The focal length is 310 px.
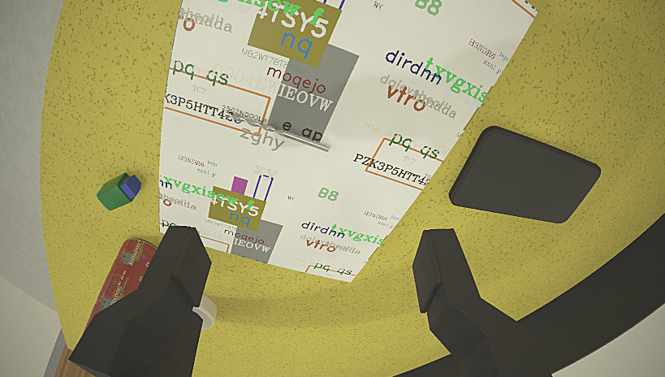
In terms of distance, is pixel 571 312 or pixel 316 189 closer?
pixel 316 189

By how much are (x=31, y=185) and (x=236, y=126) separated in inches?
90.65

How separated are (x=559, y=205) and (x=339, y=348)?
14.61 inches

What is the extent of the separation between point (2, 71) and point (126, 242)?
1.784 meters

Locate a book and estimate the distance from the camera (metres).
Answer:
[332,93], 0.152 metres

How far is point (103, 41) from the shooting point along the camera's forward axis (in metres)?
0.153

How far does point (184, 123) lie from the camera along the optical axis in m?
0.160

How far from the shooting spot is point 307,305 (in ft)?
1.148

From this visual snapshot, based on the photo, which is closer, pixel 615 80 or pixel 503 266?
pixel 615 80

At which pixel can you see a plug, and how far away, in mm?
(118,191), 212 mm

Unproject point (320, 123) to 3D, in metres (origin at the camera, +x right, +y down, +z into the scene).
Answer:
(-0.006, -0.034, 0.162)

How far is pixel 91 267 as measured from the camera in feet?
1.044

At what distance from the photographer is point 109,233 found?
0.273m

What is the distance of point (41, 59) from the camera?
3.013 feet

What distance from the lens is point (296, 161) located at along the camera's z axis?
178mm

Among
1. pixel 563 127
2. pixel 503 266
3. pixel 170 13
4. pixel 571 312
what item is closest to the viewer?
pixel 170 13

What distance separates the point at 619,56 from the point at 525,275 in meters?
0.278

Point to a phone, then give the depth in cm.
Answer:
(522, 178), 22.1 cm

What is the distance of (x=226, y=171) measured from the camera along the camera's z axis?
18.2 centimetres

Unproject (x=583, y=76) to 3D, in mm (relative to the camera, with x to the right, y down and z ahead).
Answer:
(187, -83, 170)
